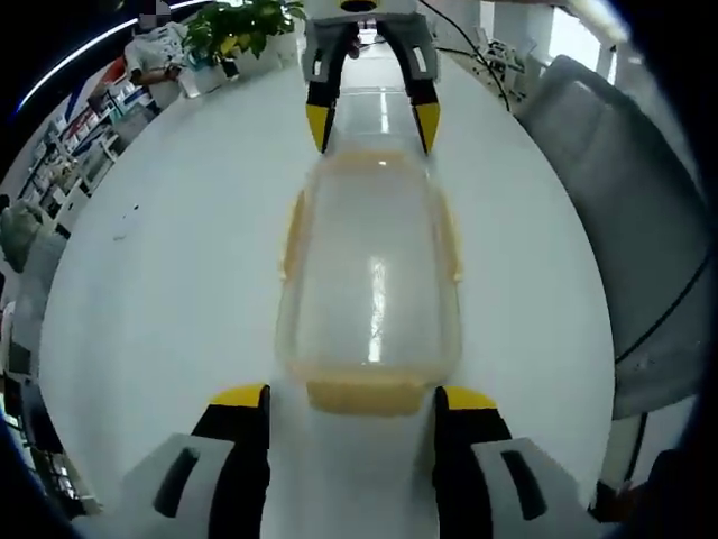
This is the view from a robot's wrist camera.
The width across the container works out to 12 centimeters.
Measured from the camera, the container is 14 centimeters away.
